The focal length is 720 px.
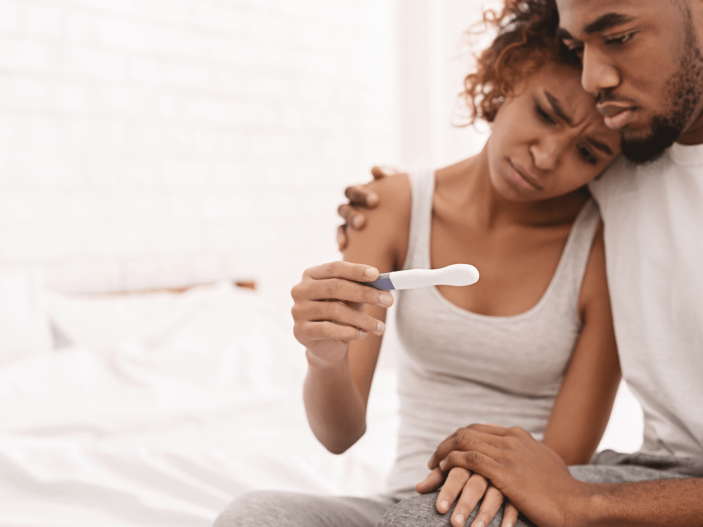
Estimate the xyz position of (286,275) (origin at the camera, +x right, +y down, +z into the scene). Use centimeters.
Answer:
(-23, 4, 259)

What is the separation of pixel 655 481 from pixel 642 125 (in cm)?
43

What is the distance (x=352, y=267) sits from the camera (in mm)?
725

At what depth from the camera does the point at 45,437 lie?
138 cm

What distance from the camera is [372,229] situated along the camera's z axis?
106 centimetres

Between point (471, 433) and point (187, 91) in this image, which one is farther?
point (187, 91)

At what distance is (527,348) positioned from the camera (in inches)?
39.7

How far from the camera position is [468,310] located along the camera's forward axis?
1.04m

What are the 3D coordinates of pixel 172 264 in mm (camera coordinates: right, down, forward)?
(-559, 5, 2287)

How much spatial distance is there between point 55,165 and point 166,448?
1.07 m

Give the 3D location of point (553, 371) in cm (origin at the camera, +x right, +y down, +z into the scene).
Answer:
(29, 16, 102)

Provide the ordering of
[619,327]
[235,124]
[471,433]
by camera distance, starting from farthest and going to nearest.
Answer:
1. [235,124]
2. [619,327]
3. [471,433]

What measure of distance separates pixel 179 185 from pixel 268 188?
34cm

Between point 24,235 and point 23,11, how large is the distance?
60 cm

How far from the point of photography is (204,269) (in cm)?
236

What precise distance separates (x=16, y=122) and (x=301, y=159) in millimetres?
967

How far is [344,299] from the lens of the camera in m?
0.73

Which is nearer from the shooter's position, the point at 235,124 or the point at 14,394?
the point at 14,394

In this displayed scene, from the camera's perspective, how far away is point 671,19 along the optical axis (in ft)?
2.76

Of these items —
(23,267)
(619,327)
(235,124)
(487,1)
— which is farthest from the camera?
(235,124)

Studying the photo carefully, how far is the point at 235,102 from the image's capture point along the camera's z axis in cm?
243

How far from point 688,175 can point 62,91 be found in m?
1.71

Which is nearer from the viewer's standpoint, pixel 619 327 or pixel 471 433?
pixel 471 433
